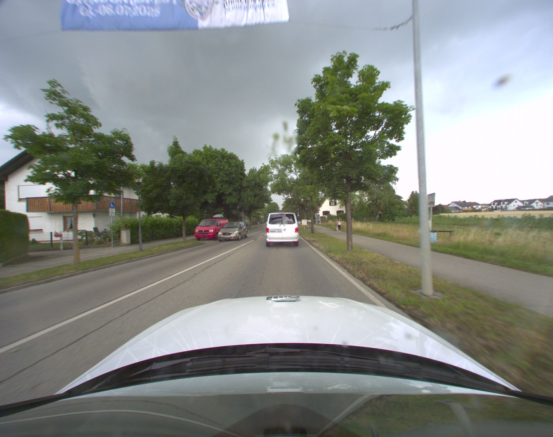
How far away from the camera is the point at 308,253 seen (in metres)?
9.51

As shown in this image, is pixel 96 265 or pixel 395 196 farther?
pixel 395 196

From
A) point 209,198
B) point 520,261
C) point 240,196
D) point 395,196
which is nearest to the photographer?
point 520,261

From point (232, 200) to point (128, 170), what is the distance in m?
22.7

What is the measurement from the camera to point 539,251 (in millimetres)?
6340

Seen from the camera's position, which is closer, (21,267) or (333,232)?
(21,267)

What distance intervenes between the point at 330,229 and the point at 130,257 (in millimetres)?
24988

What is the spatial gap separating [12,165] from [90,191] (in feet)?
61.0

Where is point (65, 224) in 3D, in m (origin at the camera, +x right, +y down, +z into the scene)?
(-18.83, 0.59, 18.11)

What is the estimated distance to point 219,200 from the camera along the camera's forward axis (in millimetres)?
37206

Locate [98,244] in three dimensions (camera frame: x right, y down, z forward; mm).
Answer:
(-13535, 1989, 15361)

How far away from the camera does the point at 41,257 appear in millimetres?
11084

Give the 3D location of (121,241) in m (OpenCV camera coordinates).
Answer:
(-10.97, 1.64, 14.34)

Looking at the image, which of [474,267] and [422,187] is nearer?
[422,187]

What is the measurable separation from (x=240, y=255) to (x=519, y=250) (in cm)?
1016

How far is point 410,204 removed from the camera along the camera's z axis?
50.8 metres

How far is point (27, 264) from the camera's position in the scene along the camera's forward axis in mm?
8700

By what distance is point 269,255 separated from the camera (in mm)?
9134

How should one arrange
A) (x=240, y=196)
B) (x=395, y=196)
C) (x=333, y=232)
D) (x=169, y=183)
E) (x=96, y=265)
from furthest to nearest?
(x=395, y=196) > (x=240, y=196) > (x=333, y=232) > (x=169, y=183) > (x=96, y=265)

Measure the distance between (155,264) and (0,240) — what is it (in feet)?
19.1

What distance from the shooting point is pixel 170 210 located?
1318 centimetres

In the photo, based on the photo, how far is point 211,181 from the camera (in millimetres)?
15367

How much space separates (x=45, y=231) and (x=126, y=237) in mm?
10511
